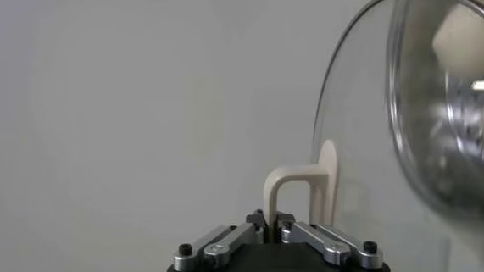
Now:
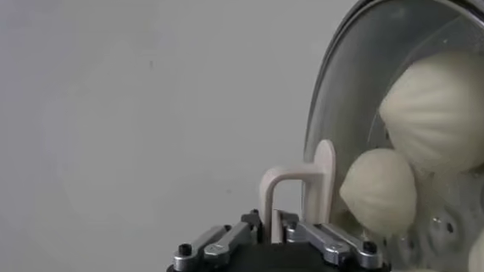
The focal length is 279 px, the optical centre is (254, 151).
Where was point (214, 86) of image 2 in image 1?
[289, 7]
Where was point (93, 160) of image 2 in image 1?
[179, 80]
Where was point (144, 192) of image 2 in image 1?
[222, 110]
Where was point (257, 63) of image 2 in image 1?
out of view
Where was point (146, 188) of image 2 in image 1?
[224, 106]
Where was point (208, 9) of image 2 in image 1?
out of view
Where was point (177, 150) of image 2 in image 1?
[253, 69]
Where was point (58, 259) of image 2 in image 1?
[147, 172]
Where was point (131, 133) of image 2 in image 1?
[212, 54]
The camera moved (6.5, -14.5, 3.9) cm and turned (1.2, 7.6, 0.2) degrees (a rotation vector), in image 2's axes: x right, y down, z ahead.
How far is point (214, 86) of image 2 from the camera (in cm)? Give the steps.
In image 1: (289, 7)
Lens distortion: small
Corrected for the turn = (289, 7) rotated by (-1.2, -7.6, -0.2) degrees = (251, 15)
Shift in y = 15 - 86 = -71 px
Pixels from centre = 15 - 151 = -136 px
Depth = (focal length * move down - pixels from centre * move ahead) / shift = (279 * (-14.5) - (-136) * 3.9) / (-71) = (-4045.5 - (-530.4)) / (-71) = -3515.1 / (-71) = 49.5 cm
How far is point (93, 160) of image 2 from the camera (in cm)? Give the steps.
In image 1: (179, 80)
Lens distortion: small
Corrected for the turn = (179, 80) rotated by (-1.2, -7.6, -0.2) degrees = (138, 83)
Shift in y = 83 - 160 = -77 px
Pixels from centre = 83 - 151 = -68 px
Depth = (focal length * move down - pixels from centre * move ahead) / shift = (279 * (-14.5) - (-68) * 3.9) / (-77) = (-4045.5 - (-265.2)) / (-77) = -3780.3 / (-77) = 49.1 cm
